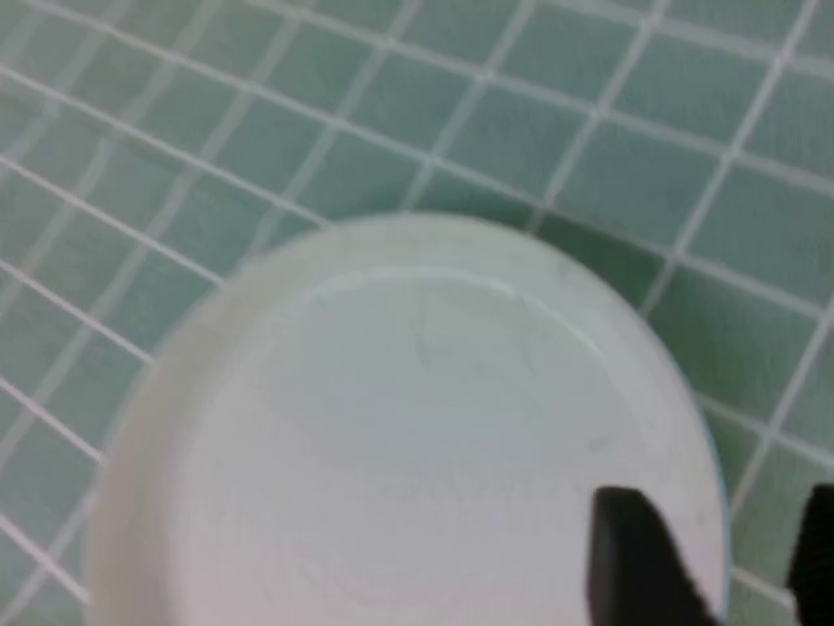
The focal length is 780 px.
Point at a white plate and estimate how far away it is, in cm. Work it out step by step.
Position in the image: (374, 436)
Endpoints: (125, 421), (700, 421)
Size in the image = 700 - 125 = 575 px
Real size ~ 20.2 cm
Distance = focal length * real size / size in the image = 780 * 20.2 / 575 = 27.4 cm
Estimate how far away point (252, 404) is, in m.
0.296
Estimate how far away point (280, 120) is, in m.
0.338
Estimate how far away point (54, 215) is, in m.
0.359
